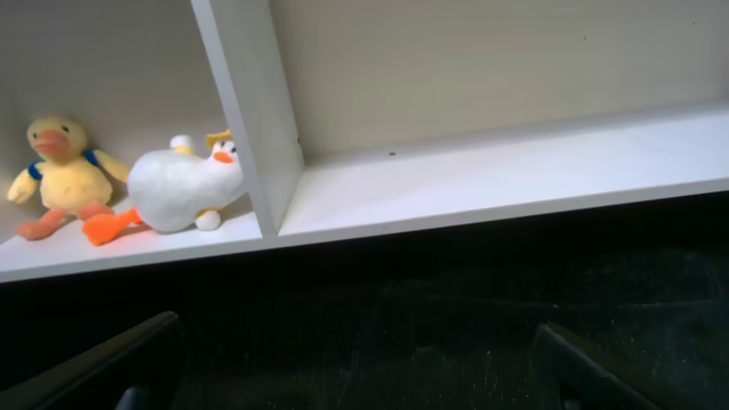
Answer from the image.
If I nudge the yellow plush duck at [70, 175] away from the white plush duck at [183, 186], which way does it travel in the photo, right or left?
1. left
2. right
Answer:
1.
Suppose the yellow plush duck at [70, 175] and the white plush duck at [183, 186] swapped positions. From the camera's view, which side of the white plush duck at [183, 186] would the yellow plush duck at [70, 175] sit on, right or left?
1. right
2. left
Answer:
1.
